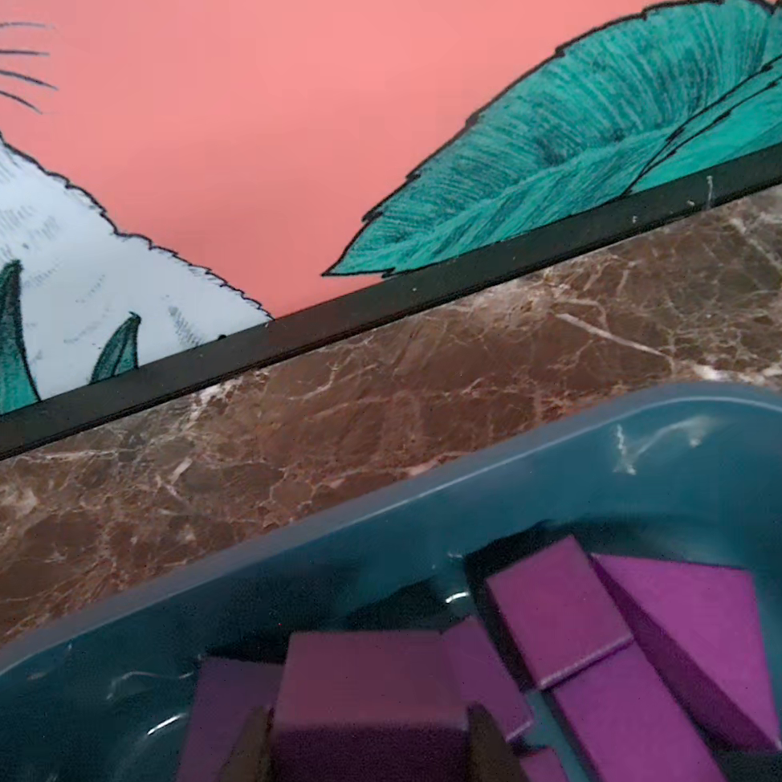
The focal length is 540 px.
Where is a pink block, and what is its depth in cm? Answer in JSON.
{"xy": [686, 604], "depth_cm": 14.3}
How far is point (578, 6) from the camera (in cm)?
20.9
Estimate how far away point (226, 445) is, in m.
0.217
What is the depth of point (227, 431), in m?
0.220
